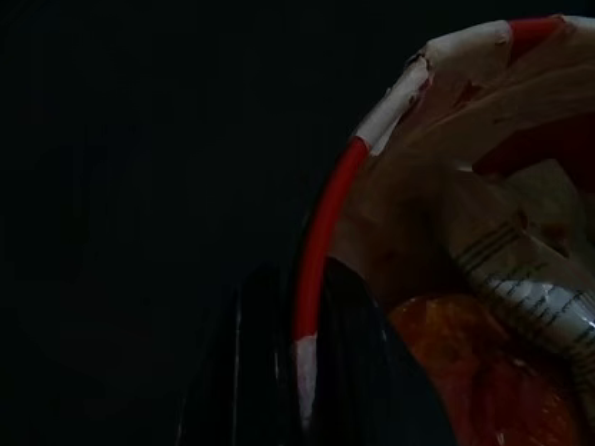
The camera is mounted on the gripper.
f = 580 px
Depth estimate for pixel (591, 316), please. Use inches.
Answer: ~5 in
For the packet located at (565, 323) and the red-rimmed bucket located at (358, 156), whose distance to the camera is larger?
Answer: the packet
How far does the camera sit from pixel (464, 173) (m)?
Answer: ~0.13 m
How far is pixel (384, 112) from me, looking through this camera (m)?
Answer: ~0.08 m
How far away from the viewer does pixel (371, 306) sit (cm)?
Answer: ~8 cm
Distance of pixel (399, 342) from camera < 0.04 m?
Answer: no
